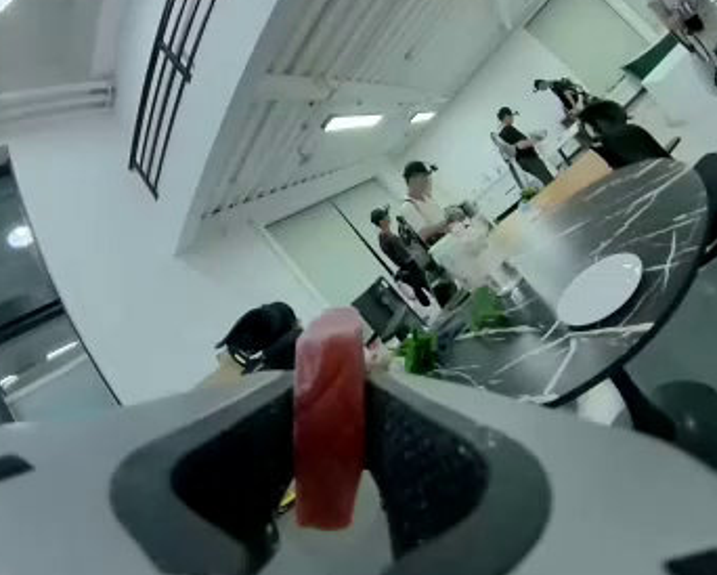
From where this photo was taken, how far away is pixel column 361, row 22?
Close to 216.7 cm.
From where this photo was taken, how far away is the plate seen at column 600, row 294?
Close to 44.5 cm.
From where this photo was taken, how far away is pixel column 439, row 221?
Close to 233.7 cm.
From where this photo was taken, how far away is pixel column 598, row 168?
Close to 154.1 cm.
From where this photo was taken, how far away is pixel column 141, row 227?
Close to 289.2 cm.
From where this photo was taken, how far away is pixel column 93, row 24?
Close to 211.4 cm.
